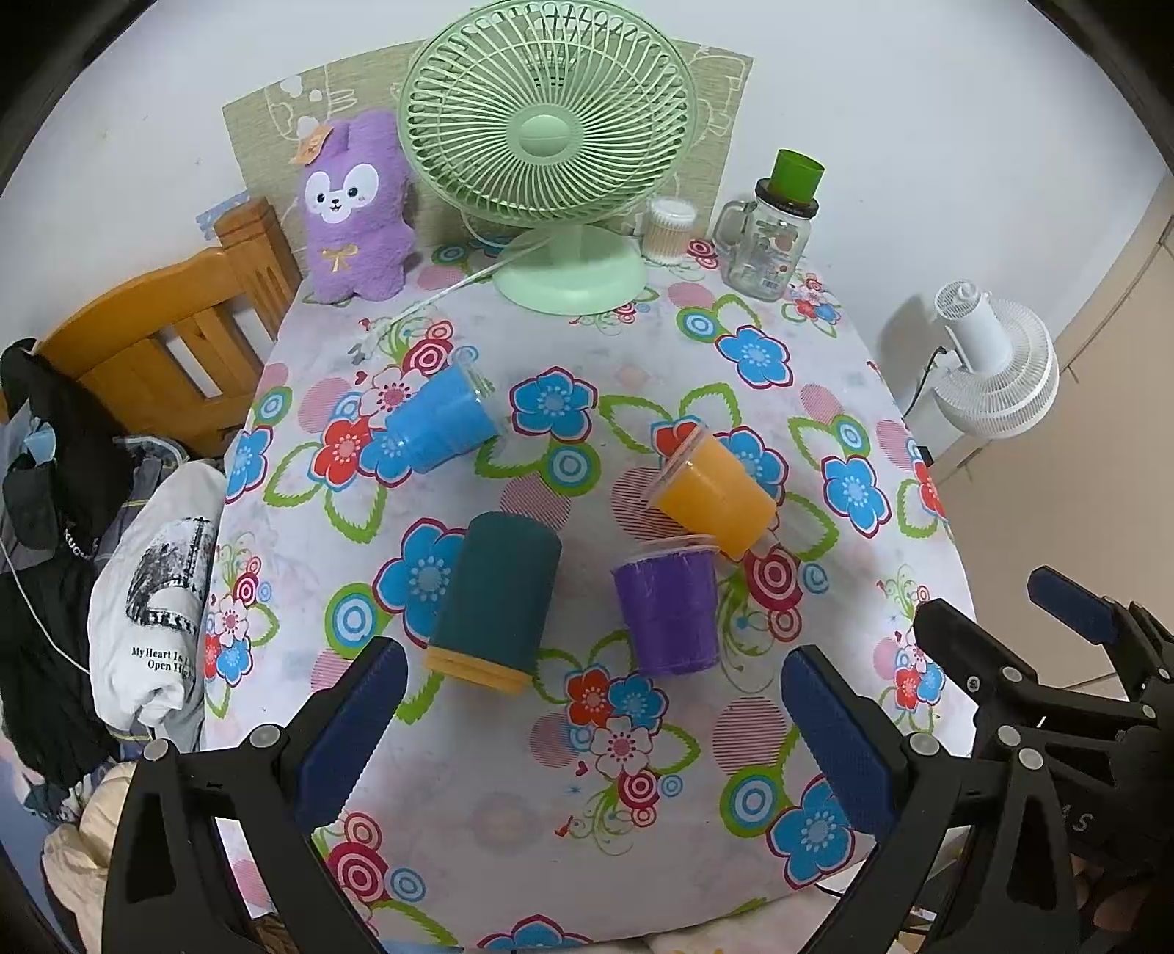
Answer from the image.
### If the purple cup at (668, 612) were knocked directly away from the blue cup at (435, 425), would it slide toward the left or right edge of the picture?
right

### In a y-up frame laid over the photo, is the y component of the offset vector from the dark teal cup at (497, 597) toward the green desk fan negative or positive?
positive

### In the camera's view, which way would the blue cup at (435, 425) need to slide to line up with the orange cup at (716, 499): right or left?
right

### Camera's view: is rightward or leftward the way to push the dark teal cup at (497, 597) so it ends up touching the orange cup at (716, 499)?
rightward

